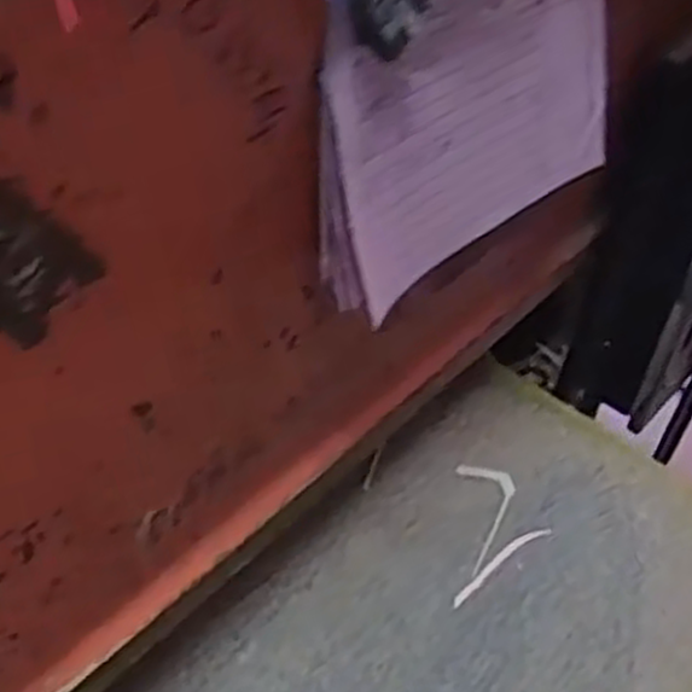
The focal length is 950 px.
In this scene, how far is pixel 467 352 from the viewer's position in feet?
2.021

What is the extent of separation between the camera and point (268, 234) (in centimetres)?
39.7

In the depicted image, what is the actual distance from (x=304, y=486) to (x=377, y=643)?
0.388ft

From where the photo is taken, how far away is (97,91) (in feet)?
0.931

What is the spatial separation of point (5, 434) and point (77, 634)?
0.475 feet

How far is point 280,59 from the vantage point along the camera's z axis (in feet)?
1.126

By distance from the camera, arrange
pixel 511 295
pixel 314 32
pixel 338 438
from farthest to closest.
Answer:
pixel 511 295
pixel 338 438
pixel 314 32

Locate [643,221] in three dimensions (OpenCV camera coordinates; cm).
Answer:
(22.0, -9.2, 69.9)

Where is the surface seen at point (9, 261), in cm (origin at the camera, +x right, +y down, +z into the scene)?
(-10.3, -2.6, 29.2)

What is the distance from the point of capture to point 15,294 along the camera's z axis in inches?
11.88

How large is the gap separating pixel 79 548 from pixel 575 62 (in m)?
0.352

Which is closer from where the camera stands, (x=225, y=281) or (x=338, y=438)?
(x=225, y=281)

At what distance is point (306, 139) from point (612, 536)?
39.5 centimetres

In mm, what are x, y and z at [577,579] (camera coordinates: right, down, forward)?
(151, 152, 618)

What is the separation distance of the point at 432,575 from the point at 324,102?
1.145ft

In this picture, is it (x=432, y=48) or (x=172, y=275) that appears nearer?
(x=172, y=275)

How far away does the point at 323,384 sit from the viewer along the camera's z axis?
19.76 inches

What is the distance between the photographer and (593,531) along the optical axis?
25.47 inches

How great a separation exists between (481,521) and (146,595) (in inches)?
10.46

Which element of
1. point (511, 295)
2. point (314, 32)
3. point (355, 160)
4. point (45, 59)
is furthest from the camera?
point (511, 295)

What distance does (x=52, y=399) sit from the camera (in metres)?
0.344

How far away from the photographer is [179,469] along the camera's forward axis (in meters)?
0.436

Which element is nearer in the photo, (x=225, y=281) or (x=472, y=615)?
(x=225, y=281)
